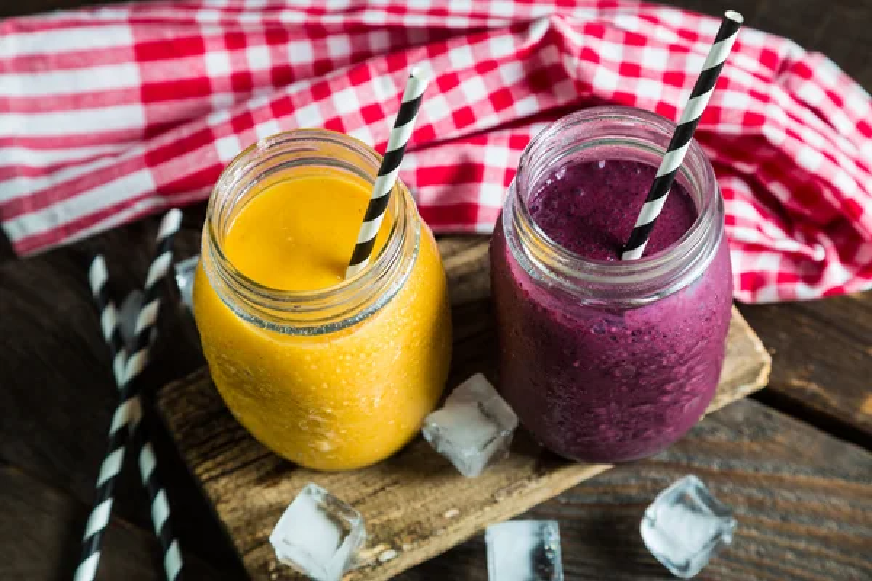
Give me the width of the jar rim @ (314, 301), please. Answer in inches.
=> 2.7
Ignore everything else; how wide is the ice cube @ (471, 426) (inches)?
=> 1.3
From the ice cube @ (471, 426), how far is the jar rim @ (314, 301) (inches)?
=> 4.9
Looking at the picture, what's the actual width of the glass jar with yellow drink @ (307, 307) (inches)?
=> 3.4
